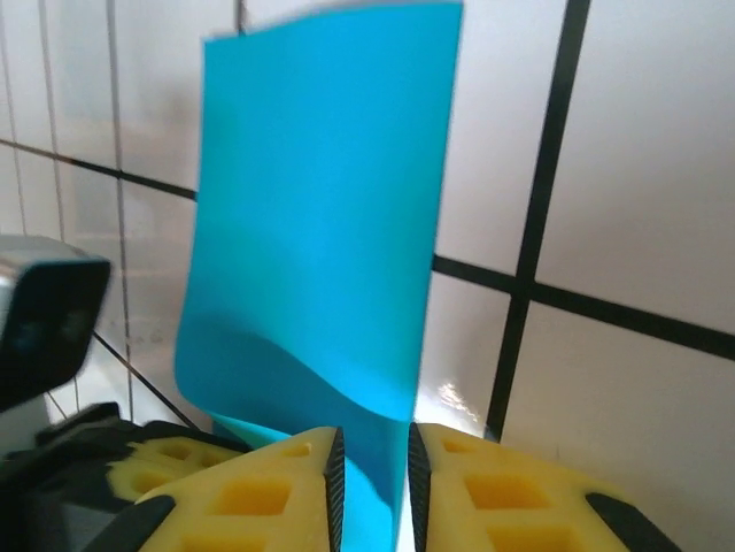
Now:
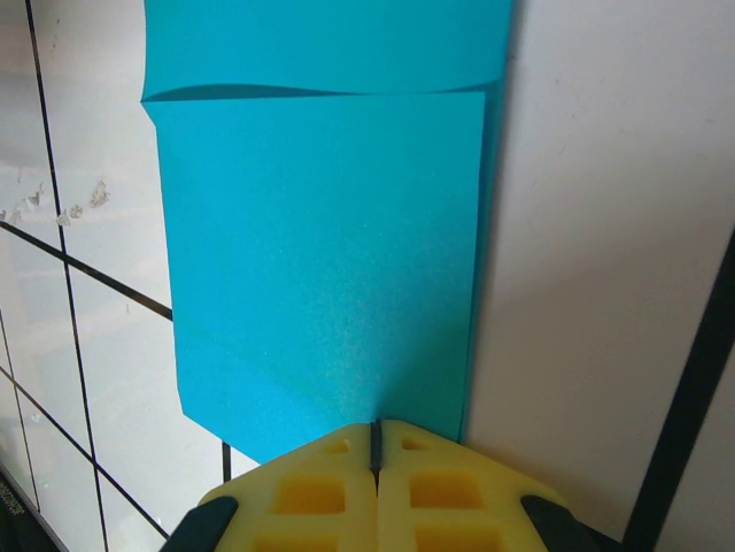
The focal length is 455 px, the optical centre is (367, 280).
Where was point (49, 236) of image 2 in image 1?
[119, 348]
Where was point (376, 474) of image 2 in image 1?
on the gripper
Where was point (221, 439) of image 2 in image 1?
hidden
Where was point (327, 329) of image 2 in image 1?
hidden
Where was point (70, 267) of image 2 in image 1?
[132, 374]
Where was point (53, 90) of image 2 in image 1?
[131, 259]
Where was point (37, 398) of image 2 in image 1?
hidden
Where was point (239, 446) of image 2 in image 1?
hidden
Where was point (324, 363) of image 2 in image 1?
hidden
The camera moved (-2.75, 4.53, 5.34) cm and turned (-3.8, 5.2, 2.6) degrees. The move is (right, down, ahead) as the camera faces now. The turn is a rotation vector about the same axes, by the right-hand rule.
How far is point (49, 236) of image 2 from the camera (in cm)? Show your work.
Same point in image 1: (119, 348)
Lens distortion: small
With the camera's turn undone = (119, 348) rotated by (3.8, -5.2, -2.6) degrees = (68, 333)
Shift in y = 333 − 236 = 97 px
Pixels from centre = 333 − 280 = 53 px
Depth = (focal length × move down − pixels from centre × move ahead) / shift = (455 × 4.53 − 53 × 5.34) / 97 = (2061.15 − 283.02) / 97 = 1778.13 / 97 = 18.3 cm
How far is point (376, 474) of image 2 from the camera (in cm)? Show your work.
Same point in image 1: it moves with the camera, so can't triangulate
Depth by eye ≈ 6.9 cm
